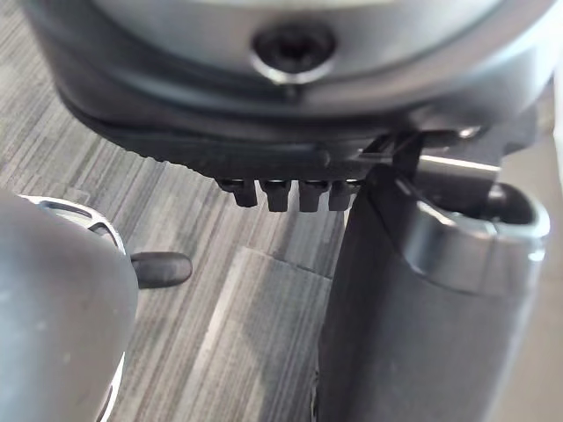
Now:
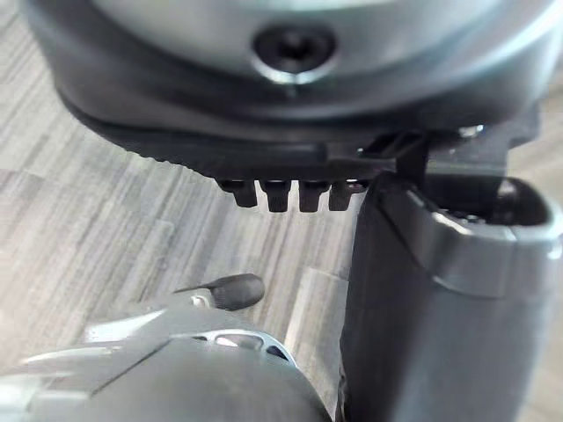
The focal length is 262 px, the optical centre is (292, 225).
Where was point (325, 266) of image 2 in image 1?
[260, 246]
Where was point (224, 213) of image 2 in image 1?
[153, 185]
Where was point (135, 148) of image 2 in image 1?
on the gripper
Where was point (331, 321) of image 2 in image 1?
[261, 299]
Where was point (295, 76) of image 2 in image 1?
moved
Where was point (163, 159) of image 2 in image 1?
on the gripper
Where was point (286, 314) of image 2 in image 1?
[215, 292]
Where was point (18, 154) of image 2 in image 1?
out of view
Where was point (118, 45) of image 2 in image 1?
on the gripper
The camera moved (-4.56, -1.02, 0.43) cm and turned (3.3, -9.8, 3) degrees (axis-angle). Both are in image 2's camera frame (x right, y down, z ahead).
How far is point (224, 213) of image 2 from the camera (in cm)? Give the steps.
In image 1: (153, 185)
Lens distortion: small
Corrected for the turn = (153, 185) rotated by (-3.3, 9.8, -3) degrees = (205, 208)
Disparity in x = 205 − 224 = -19 px
Pixels from centre = 205 − 292 = -87 px
Depth = (focal length × move right − pixels from centre × move ahead) / disparity = (262 × (-4.56) − (-87) × 0.43) / (-19) = (-1194.72 − (-37.41)) / (-19) = -1157.31 / (-19) = 60.9 cm
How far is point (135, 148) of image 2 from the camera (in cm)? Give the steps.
In image 1: it moves with the camera, so can't triangulate
Estimated depth ≈ 6.7 cm
